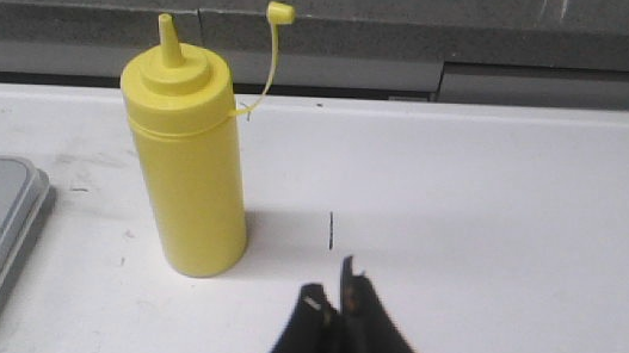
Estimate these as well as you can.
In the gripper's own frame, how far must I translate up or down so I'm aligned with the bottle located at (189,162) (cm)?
4.7 cm down
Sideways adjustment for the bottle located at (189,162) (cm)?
8.5 cm to the left
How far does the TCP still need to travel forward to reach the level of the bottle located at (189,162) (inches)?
around 8.7 in
